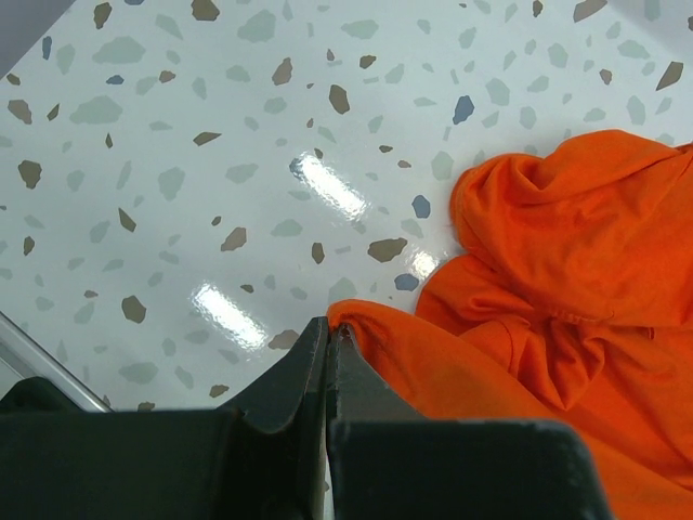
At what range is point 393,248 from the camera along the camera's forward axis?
0.279 metres

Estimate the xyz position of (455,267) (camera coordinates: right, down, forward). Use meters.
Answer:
(0.066, 0.002, 0.274)

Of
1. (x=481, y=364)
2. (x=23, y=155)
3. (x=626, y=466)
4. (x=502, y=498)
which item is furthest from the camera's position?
(x=23, y=155)

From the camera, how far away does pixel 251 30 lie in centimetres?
28.9

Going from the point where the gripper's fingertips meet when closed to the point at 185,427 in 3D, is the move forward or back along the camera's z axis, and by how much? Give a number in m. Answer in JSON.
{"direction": "back", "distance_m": 0.115}

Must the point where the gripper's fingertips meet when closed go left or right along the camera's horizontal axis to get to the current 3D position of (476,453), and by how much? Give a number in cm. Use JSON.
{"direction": "right", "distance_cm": 1.8}

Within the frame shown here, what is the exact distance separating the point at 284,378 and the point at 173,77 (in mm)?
267

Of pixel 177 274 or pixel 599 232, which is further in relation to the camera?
pixel 177 274

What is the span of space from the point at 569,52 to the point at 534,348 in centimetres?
20.6

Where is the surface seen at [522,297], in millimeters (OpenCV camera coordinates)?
(104, 21, 260)

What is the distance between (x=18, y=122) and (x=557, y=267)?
14.15 inches

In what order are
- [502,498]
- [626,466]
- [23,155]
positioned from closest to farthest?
1. [502,498]
2. [626,466]
3. [23,155]

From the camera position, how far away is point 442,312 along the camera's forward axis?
0.273m

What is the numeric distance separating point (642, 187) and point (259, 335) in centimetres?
24.8

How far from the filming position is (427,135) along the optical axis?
0.285m

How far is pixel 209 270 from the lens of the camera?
27.7 cm

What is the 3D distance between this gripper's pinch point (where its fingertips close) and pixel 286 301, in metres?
0.133

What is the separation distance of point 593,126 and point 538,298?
13.3 cm

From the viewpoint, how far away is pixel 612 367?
0.262m

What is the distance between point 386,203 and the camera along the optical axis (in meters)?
0.282

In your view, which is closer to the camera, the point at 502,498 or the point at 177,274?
the point at 502,498

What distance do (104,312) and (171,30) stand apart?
0.197 m

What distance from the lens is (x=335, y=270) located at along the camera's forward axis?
10.94 inches

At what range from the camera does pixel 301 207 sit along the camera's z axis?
0.280 m

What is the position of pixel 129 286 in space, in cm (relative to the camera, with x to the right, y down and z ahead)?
(-14.7, 1.5, 27.5)

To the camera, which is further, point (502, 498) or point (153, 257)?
point (153, 257)

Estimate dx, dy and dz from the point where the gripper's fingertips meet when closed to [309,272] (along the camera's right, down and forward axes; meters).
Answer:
(-0.021, -0.019, 0.129)
